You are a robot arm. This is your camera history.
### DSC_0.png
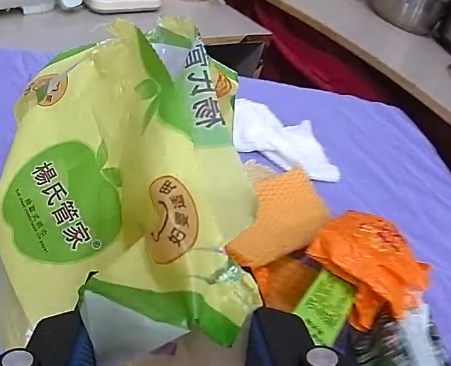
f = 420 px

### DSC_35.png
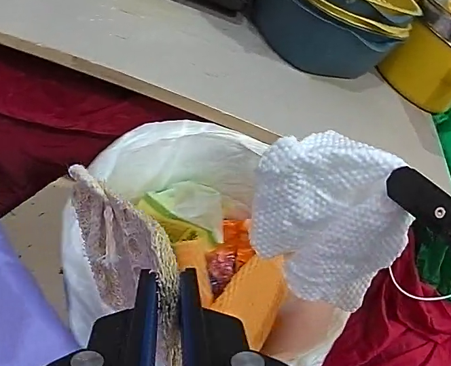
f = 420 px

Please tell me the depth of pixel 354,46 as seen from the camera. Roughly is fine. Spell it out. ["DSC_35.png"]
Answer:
forty-nine centimetres
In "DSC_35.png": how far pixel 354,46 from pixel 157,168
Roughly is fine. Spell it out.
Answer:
twenty-nine centimetres
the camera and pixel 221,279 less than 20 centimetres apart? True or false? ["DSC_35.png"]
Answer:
false
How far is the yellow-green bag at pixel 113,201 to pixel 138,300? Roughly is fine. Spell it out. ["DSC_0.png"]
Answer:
three centimetres
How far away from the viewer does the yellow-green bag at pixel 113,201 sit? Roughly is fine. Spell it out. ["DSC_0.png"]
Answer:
twelve centimetres
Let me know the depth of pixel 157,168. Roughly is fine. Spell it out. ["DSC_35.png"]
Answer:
forty-one centimetres
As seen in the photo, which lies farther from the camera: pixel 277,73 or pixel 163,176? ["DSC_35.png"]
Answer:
pixel 277,73
